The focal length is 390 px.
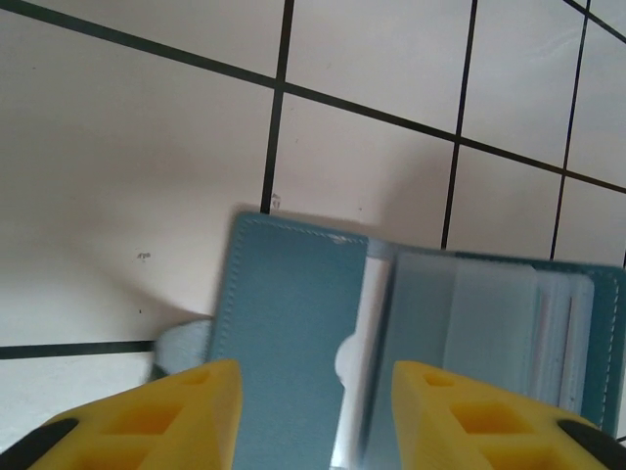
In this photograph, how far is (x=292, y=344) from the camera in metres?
0.152

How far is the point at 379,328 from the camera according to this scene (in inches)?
7.15

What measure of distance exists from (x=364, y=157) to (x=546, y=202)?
141mm

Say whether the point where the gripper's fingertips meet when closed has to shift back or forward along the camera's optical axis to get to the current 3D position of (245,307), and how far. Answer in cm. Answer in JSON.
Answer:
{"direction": "forward", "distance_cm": 4.9}

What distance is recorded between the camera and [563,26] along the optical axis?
0.754 ft

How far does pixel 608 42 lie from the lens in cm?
25.5

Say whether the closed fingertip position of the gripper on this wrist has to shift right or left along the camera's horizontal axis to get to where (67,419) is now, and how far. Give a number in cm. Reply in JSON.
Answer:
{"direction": "left", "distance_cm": 4.2}

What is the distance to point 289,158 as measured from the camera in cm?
15.2

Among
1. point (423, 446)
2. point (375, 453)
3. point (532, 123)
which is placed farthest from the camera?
point (532, 123)

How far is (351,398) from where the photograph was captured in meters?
0.178

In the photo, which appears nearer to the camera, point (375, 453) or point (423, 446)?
point (423, 446)

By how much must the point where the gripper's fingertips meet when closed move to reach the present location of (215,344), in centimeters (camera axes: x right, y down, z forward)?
(-3.6, 0.4, 4.5)

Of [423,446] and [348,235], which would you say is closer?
[423,446]

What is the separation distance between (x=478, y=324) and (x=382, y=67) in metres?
0.115

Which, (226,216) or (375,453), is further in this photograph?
(375,453)

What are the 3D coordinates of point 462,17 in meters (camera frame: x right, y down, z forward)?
(0.075, -0.109, 0.190)

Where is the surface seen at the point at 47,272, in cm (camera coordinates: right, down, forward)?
(-8.1, 1.1, 11.7)

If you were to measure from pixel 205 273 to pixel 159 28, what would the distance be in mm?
84

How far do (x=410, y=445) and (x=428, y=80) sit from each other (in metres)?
0.161

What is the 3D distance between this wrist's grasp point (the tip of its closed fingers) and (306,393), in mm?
69

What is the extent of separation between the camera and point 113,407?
68 mm

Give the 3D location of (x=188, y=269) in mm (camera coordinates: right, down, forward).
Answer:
(-44, 12, 138)

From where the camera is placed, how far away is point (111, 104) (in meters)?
0.121

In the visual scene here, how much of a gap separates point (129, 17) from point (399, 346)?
0.159 meters

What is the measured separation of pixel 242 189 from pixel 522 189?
170 millimetres

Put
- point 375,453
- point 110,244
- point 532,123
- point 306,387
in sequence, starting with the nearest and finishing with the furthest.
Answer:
point 110,244, point 306,387, point 375,453, point 532,123

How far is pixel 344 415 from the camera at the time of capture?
0.177m
